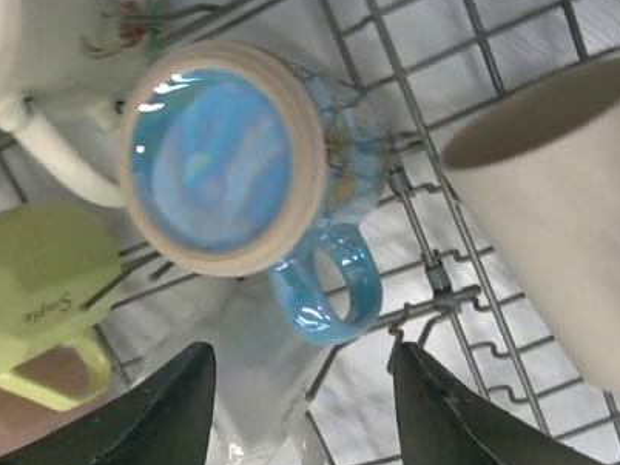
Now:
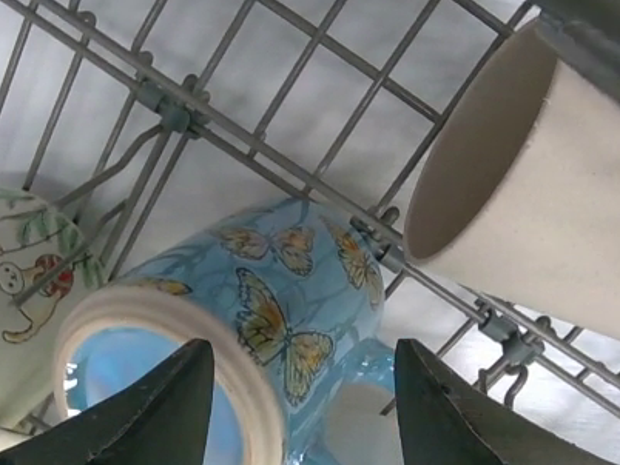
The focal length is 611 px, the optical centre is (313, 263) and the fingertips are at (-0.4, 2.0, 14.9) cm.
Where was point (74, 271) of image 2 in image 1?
[145, 34]
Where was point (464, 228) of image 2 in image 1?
[494, 161]
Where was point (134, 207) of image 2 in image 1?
[223, 15]
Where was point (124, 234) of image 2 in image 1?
[202, 30]
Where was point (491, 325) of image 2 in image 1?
[435, 272]
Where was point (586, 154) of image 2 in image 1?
[618, 151]
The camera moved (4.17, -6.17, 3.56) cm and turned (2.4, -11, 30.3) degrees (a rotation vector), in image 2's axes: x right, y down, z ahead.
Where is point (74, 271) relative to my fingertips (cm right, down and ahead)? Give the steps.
In image 1: (145, 34)
Lens distortion: small
Without the rotation = (145, 34) rotated by (-2.4, 11, -30.3) degrees = (183, 151)
Shift in y = 151 - 271 = -120 px
Pixels from centre = 151 - 263 = -112 px
Depth = (focal length · move down - pixels from centre · move ahead) / shift = (611 · (-6.17) - (-112) · 3.56) / (-120) = (-3769.87 - (-398.72)) / (-120) = -3371.15 / (-120) = 28.1 cm
Right of the camera = (x - centre x) · depth / focal length = (74 - 313) · 28.1 / 611 = -11.0 cm
Down from the camera = (y - centre y) · depth / focal length = (271 - 263) · 28.1 / 611 = 0.4 cm
Offset = (right, down, depth) - fingertips = (-11.0, 0.4, 28.1) - (-0.4, 2.0, 14.9) = (-10.6, -1.6, 13.2) cm
Between the fingers? no
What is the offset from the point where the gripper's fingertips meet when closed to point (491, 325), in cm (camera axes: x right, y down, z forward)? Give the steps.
In image 1: (435, 272)
Lens distortion: small
Without the rotation = (435, 272) rotated by (-2.4, 11, -30.3) degrees = (551, 200)
Shift in y = 200 - 325 = -125 px
Pixels from centre = 200 - 263 = -63 px
Depth = (focal length · move down - pixels from centre · move ahead) / shift = (611 · (-6.17) - (-63) · 3.56) / (-125) = (-3769.87 - (-224.28)) / (-125) = -3545.59 / (-125) = 28.4 cm
Right of the camera = (x - centre x) · depth / focal length = (491 - 313) · 28.4 / 611 = 8.3 cm
Down from the camera = (y - centre y) · depth / focal length = (325 - 263) · 28.4 / 611 = 2.9 cm
Offset = (right, down, depth) - fingertips = (8.3, 2.9, 28.4) - (-0.4, 2.0, 14.9) = (8.7, 0.9, 13.5) cm
Between the fingers? no
